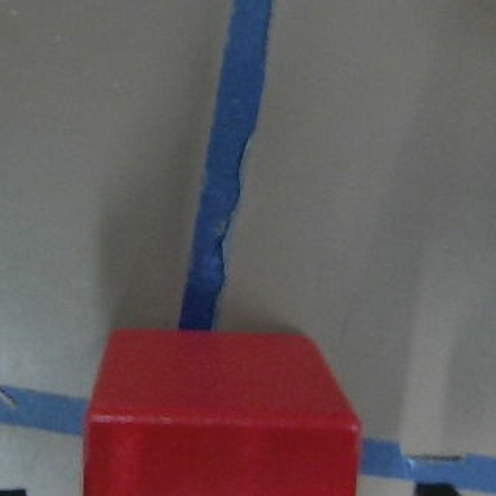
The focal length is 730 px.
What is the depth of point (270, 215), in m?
0.171
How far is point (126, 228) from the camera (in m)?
0.172
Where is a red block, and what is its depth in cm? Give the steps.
Pixel: (220, 468)
Edges: (85, 477), (355, 477)
Apparent size = 355 - 85 = 270 px
Actual size ≈ 4.8 cm
Depth = focal length · actual size / apparent size = 730 · 4.8 / 270 = 13.0 cm
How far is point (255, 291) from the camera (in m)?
0.175
